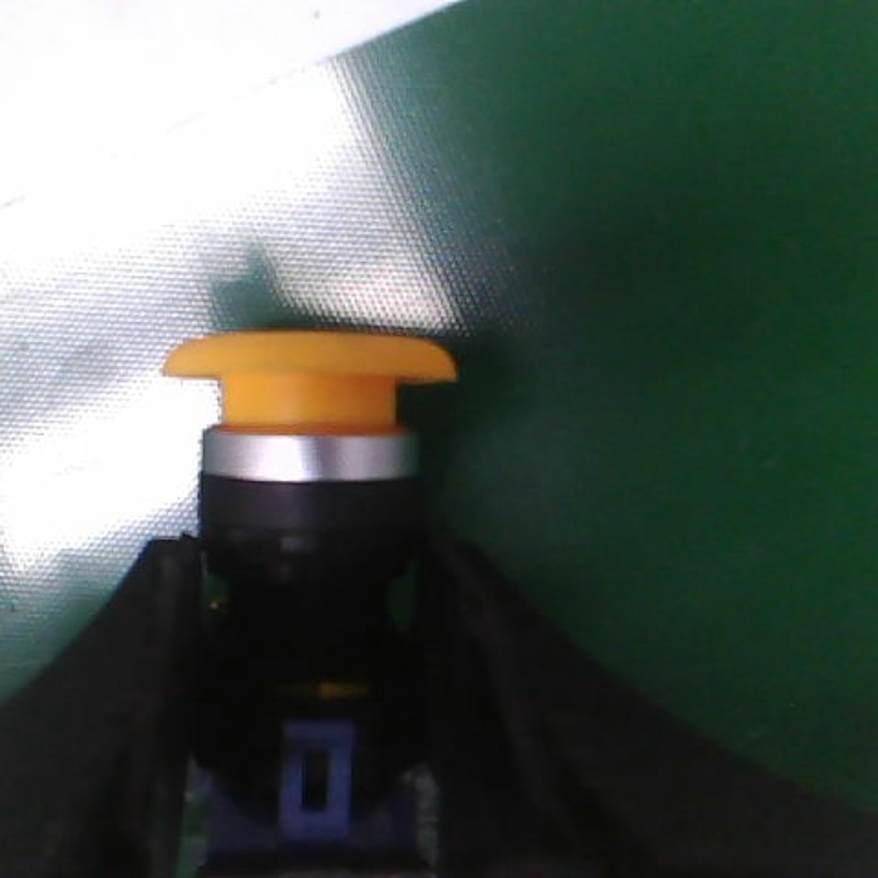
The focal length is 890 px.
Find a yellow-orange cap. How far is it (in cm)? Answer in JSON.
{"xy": [289, 383], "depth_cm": 11.2}
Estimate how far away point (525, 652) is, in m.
0.089
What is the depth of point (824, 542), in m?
0.139
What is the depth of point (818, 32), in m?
0.137
